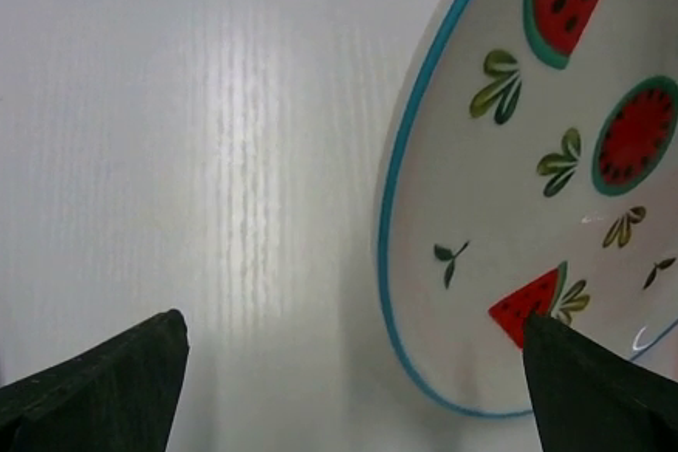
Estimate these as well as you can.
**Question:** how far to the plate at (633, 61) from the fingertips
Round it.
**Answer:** approximately 11 centimeters

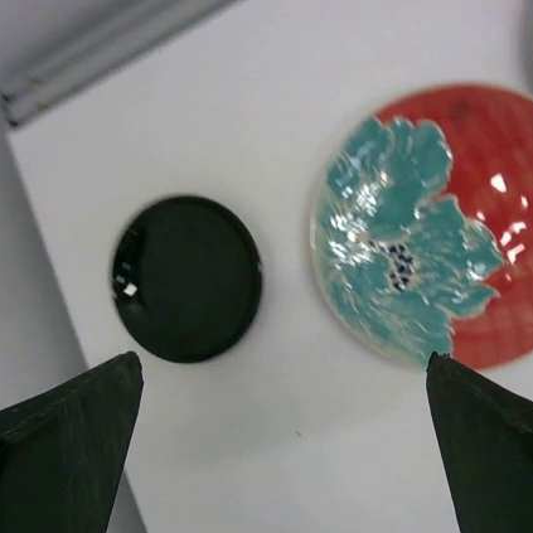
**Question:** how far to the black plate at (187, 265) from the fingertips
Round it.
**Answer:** approximately 32 centimeters

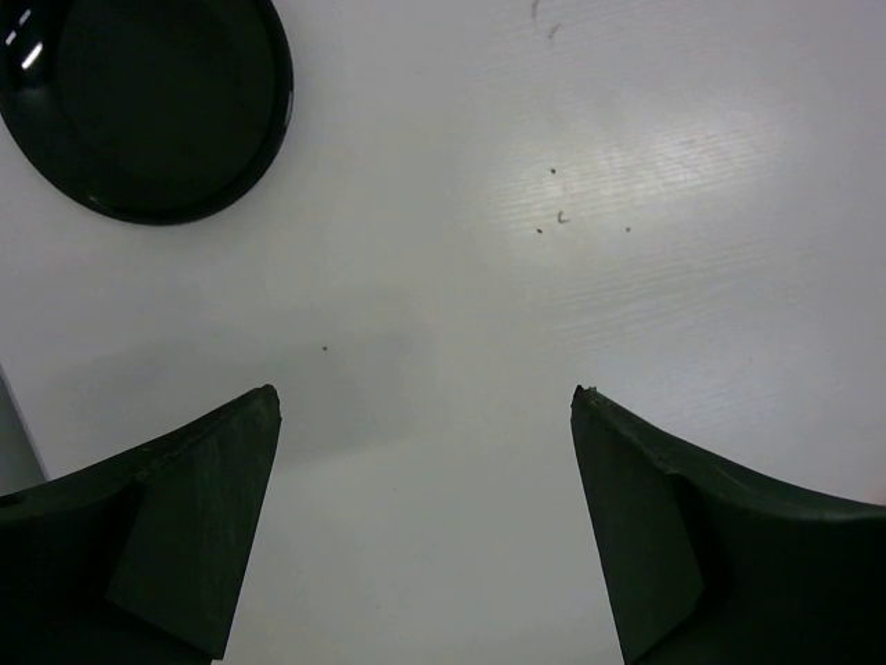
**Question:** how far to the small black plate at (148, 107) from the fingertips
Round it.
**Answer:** approximately 24 centimeters

